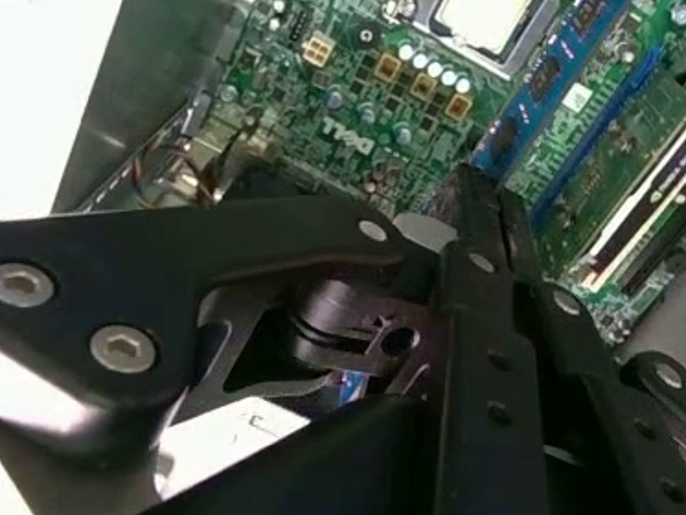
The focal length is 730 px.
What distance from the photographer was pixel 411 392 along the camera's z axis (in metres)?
0.102

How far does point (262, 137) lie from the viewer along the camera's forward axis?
1.170 ft

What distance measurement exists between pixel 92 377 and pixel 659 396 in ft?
0.282

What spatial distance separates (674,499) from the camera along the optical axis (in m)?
0.083

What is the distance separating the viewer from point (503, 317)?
4.56 inches

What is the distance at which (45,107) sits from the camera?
0.683ft

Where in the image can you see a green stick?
(664, 175)

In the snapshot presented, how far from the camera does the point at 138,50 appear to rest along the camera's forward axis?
0.228 m

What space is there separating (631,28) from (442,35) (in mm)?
82

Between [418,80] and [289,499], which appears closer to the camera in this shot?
[289,499]

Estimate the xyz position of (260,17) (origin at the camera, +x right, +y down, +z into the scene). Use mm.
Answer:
(-36, -106, 330)

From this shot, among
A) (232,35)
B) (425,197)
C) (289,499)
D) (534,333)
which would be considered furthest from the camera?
(425,197)

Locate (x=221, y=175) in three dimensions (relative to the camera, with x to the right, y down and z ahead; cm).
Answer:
(-5.2, -3.6, 32.9)

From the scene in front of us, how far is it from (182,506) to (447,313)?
0.050m

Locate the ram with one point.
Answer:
(600,8)

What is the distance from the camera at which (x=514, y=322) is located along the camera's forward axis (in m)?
0.117

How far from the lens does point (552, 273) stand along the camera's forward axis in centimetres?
29.8

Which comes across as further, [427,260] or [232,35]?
[232,35]

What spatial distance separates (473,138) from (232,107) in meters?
0.114
